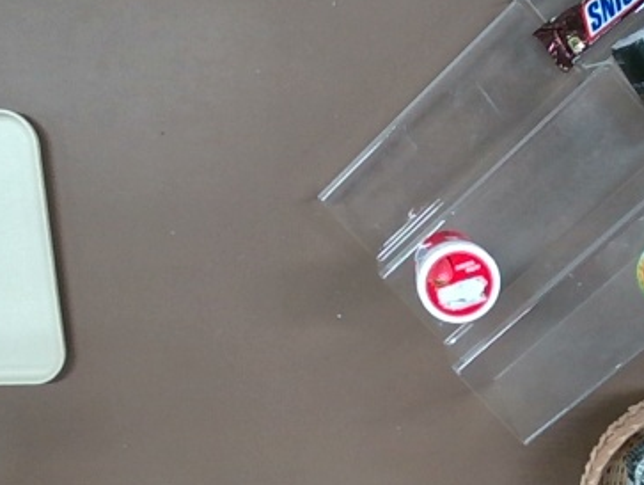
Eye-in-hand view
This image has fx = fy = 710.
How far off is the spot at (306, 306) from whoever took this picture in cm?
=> That's 61.6cm.
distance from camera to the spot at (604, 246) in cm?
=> 58.3cm or so.
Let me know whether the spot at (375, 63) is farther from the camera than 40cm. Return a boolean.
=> true
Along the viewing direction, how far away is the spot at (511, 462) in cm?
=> Looks like 62.5cm.
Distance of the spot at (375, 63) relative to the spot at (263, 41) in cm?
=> Roughly 9.2cm in a straight line.
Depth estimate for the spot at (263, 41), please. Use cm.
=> Estimated at 58.4cm.
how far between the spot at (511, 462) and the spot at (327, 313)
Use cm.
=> ~21.7cm
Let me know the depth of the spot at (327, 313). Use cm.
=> It's roughly 61.5cm from the lens.
